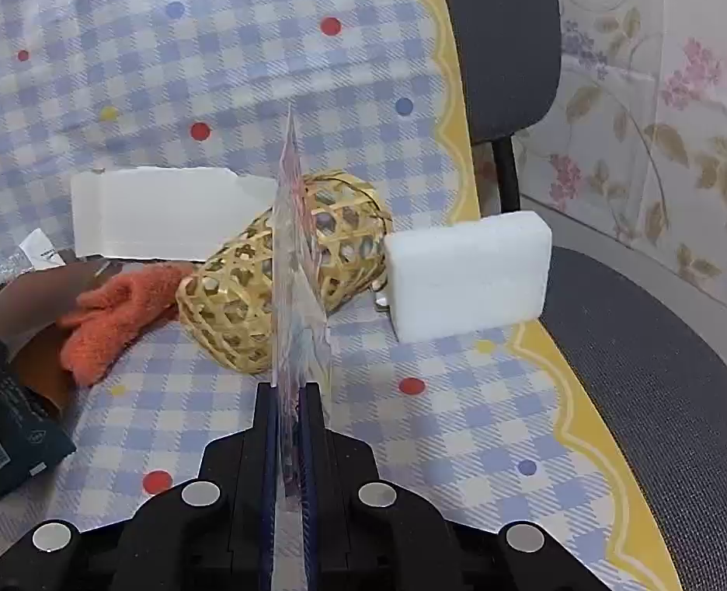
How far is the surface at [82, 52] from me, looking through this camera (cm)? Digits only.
28.4
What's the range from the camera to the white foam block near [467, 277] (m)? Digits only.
0.283
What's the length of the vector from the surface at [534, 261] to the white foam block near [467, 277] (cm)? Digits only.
4.6
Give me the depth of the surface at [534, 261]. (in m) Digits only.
0.285
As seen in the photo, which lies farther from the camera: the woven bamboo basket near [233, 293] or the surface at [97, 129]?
surface at [97, 129]
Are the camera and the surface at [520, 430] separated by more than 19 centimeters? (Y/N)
Y
